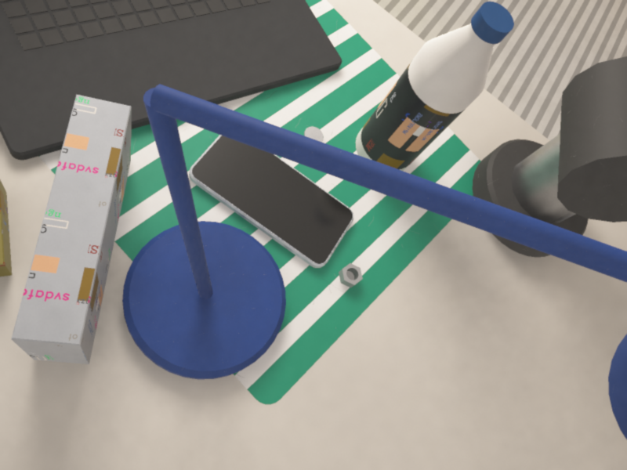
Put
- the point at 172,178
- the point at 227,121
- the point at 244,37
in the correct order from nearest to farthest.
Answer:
the point at 227,121, the point at 172,178, the point at 244,37

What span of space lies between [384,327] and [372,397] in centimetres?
6.7

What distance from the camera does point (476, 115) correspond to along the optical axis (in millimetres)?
644

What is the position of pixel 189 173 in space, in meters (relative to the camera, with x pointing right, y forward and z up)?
(-0.117, 0.486, 0.058)

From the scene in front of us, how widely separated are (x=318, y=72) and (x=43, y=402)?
1.367ft

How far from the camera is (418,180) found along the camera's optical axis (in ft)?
0.692

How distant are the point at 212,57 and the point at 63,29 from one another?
140 mm

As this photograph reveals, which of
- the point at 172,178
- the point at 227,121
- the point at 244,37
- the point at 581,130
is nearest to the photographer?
the point at 227,121

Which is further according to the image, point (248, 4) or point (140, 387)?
point (248, 4)

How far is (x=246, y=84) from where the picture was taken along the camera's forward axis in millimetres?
535

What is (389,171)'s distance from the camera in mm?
211

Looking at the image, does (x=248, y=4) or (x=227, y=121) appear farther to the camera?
(x=248, y=4)

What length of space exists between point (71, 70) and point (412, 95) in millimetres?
314

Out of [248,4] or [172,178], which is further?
[248,4]

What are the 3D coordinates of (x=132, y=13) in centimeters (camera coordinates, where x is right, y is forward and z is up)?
(-18.3, 52.1, 22.4)

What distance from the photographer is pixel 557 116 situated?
1.687 meters

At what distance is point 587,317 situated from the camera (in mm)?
583

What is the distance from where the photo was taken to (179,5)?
0.544m

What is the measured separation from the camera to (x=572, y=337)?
1.857 ft

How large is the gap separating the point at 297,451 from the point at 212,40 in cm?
41.2

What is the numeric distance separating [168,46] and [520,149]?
403 mm

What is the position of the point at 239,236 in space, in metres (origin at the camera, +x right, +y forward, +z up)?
(-0.067, 0.464, -0.002)

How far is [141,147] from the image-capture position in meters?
0.485
